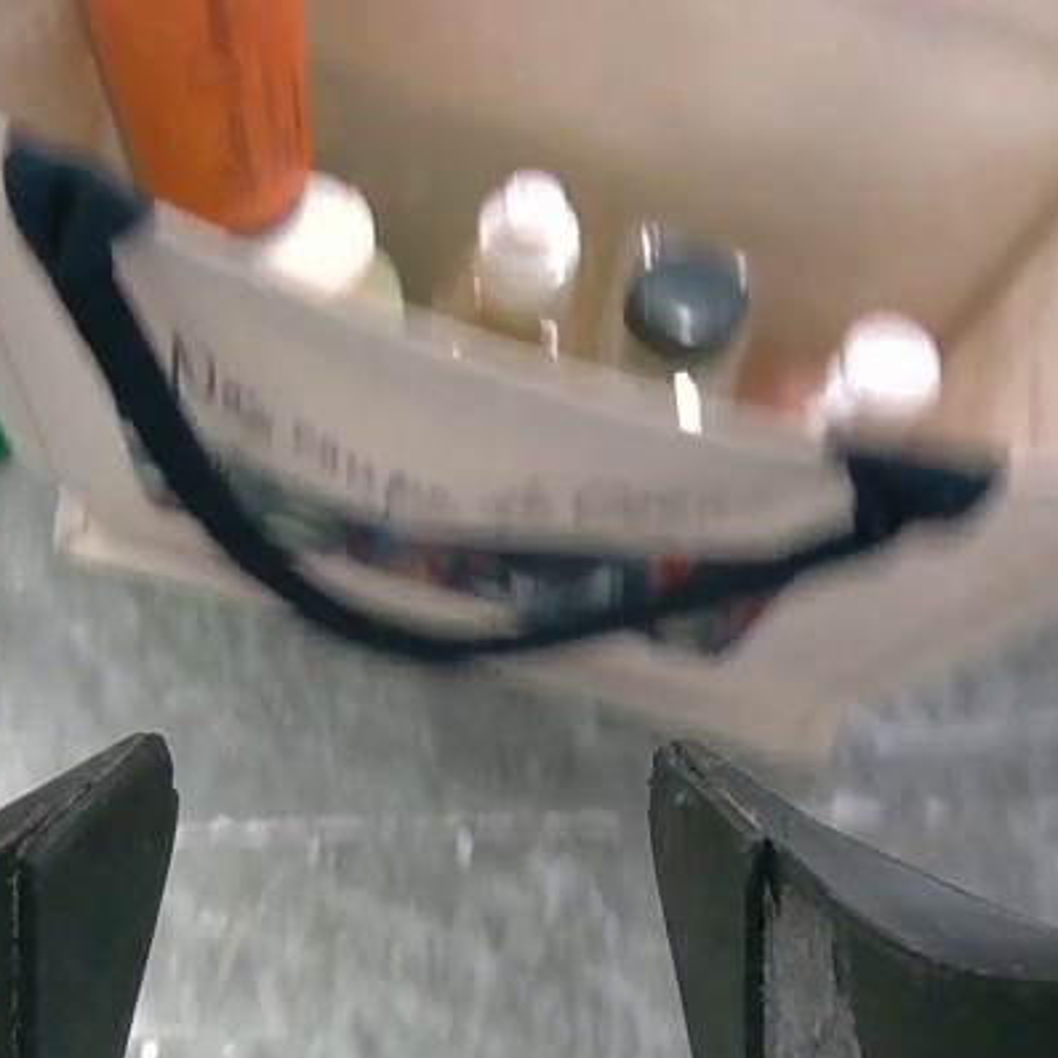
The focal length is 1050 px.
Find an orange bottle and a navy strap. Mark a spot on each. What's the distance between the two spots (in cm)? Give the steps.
Orange bottle: at (203, 78), depth ≈ 25.9 cm
Navy strap: at (73, 214), depth ≈ 21.8 cm
Gap across the image ≈ 5.3 cm
Depth gap = 25.9 − 21.8 = 4.1 cm
Distance = √(gap across the image² + depth gap²) = √(5.3² + 4.1²) = 6.7 cm
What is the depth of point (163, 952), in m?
0.40
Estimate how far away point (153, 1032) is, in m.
0.39
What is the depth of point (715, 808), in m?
0.12
